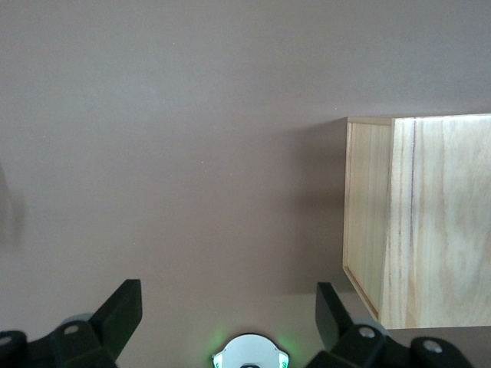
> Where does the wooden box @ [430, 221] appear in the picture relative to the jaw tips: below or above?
above
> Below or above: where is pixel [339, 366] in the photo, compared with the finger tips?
below
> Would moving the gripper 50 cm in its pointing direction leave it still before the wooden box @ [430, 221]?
no
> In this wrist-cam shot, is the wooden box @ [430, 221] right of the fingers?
yes
